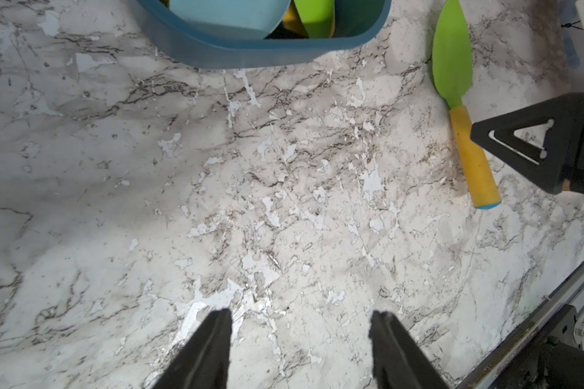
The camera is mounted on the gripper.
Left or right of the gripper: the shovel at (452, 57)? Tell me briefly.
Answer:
Should be right.
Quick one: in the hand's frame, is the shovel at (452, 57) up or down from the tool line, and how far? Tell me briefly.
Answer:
Shift 3.4 centimetres up.
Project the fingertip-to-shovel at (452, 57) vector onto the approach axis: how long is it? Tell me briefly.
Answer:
27.5 centimetres ahead.
